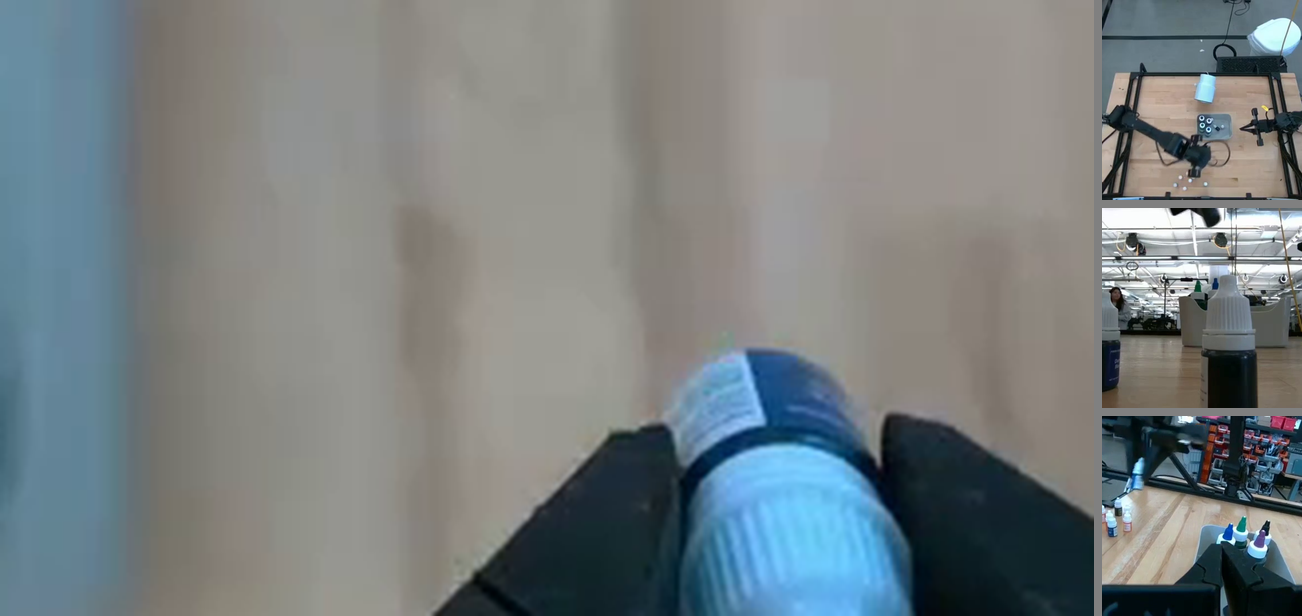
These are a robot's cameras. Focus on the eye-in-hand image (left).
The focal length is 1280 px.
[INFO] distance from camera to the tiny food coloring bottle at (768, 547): 3.3 inches.
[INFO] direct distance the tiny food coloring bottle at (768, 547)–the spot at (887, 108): 7.6 inches.
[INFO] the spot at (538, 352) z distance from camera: 10.3 inches.
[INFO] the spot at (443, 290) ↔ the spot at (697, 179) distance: 2.2 inches.
